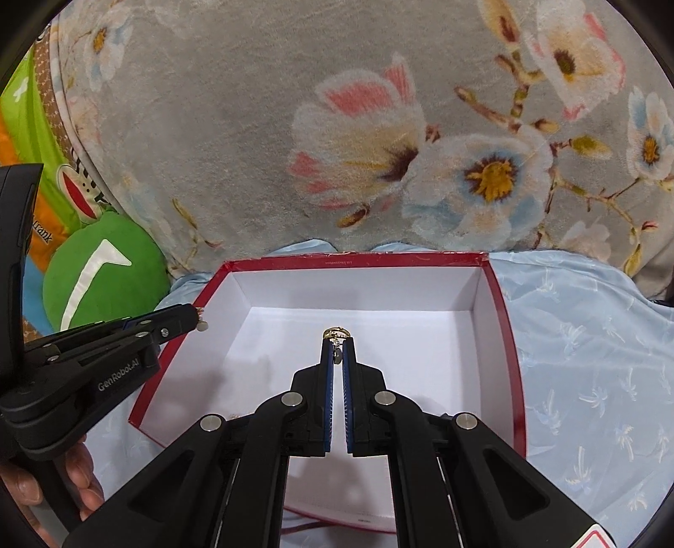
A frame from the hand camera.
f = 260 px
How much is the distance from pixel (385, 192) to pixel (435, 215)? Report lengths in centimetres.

7.6 cm.

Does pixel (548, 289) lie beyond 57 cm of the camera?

No.

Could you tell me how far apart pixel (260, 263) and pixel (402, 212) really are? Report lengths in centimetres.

19.9 cm.

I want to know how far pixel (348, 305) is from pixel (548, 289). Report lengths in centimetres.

27.8 cm.

